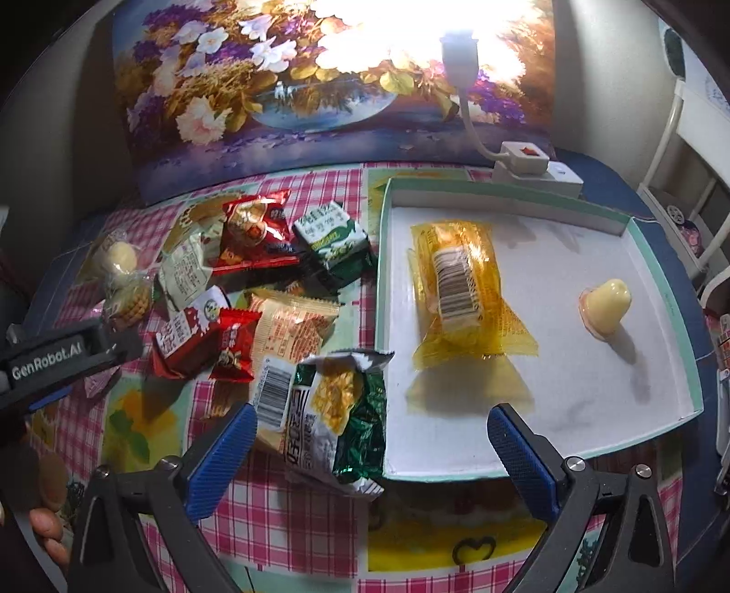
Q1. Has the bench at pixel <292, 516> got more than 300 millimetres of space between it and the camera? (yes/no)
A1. no

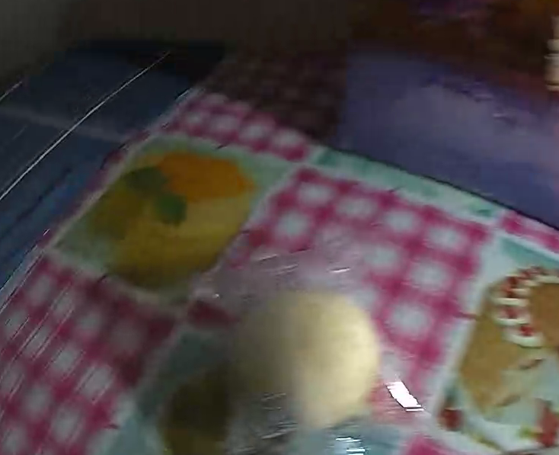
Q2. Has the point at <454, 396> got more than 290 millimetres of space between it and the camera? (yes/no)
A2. no

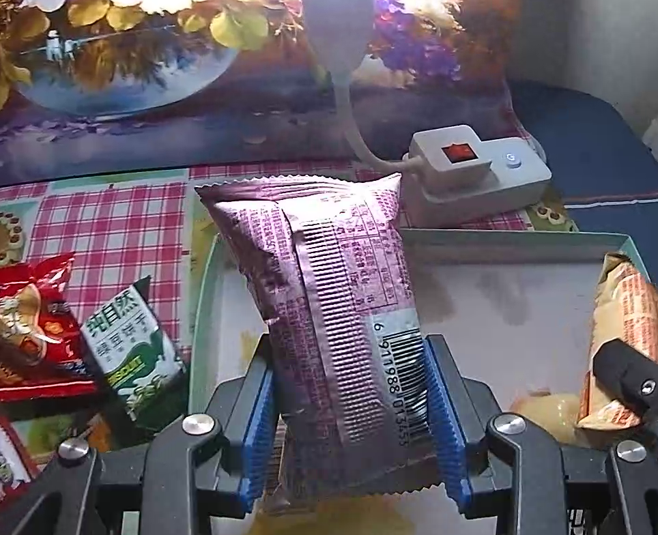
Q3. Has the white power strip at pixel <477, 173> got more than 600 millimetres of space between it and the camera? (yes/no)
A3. no

